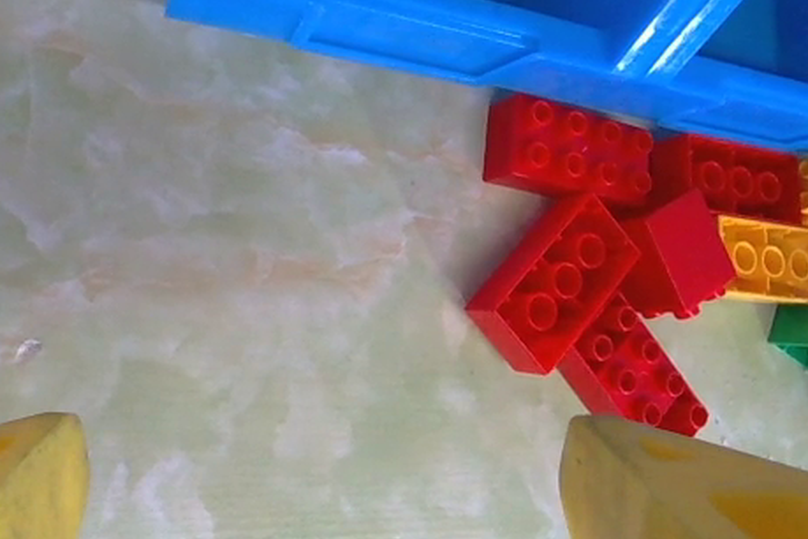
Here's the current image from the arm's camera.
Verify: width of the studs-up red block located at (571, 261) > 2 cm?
Yes.

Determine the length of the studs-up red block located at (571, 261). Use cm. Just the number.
6.7

